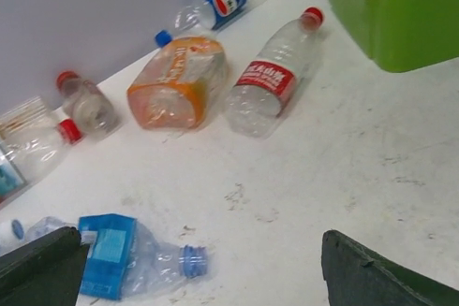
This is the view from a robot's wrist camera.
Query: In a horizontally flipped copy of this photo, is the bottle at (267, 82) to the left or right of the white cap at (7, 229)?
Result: left
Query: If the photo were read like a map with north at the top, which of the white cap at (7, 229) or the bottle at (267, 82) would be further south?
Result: the white cap
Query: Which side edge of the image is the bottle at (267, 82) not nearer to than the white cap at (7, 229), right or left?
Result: left
